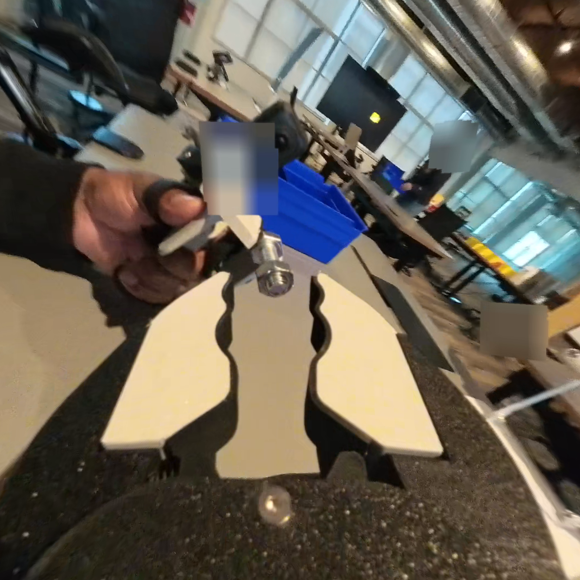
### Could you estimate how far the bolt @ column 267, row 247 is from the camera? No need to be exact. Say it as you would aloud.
one hundred forty-nine millimetres

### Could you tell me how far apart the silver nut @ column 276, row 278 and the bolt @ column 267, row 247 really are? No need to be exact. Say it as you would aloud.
twenty-one millimetres

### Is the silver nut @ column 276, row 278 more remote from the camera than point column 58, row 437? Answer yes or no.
yes

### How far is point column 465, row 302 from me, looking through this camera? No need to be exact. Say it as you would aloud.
five thousand one hundred sixty-one millimetres

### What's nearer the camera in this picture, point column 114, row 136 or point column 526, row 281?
point column 114, row 136

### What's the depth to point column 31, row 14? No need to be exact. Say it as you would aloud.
three thousand forty millimetres

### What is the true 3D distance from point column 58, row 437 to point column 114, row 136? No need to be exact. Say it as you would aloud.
five hundred thirty-eight millimetres

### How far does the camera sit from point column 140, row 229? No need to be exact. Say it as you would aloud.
two hundred fourteen millimetres

